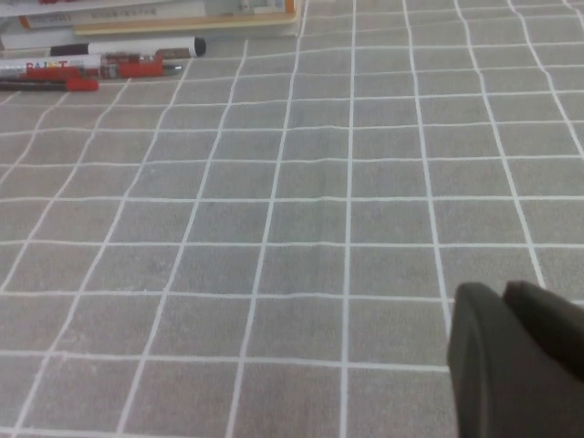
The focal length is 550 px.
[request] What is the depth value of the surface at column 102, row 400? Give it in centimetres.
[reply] 24.7
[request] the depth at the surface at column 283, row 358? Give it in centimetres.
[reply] 25.2
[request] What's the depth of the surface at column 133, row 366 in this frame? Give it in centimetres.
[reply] 25.8
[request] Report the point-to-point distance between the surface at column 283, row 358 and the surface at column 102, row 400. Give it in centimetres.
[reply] 8.2
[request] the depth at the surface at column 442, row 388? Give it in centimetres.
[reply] 23.3
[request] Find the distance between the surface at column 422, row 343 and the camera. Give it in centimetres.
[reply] 25.0
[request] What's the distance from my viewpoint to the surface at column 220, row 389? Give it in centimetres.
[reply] 24.4
